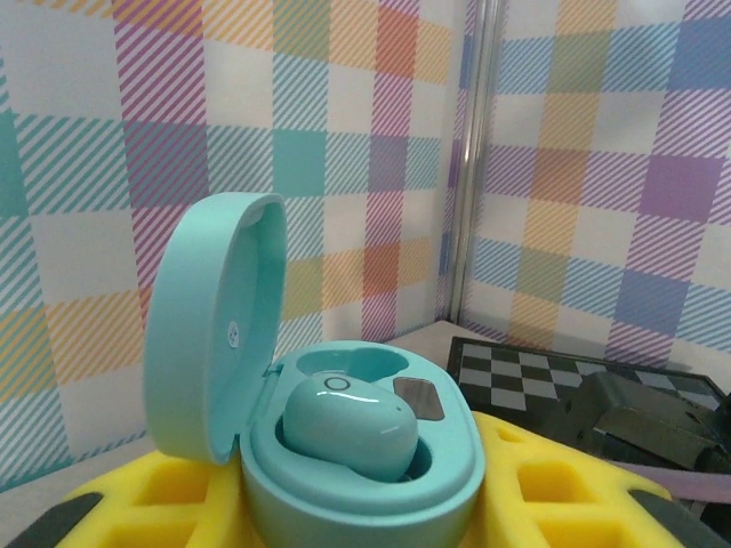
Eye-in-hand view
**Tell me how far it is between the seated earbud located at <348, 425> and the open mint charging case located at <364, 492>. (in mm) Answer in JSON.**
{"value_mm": 9}

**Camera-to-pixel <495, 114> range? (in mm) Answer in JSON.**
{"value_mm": 820}

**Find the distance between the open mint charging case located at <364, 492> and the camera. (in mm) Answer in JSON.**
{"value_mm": 56}

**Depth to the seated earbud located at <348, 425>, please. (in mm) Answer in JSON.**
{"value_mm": 62}

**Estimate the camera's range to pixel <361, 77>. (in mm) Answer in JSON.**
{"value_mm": 636}

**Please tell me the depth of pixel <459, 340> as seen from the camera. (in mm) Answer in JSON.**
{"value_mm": 700}

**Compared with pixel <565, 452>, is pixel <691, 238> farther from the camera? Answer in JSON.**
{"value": true}

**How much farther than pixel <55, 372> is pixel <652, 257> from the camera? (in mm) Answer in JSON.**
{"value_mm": 229}

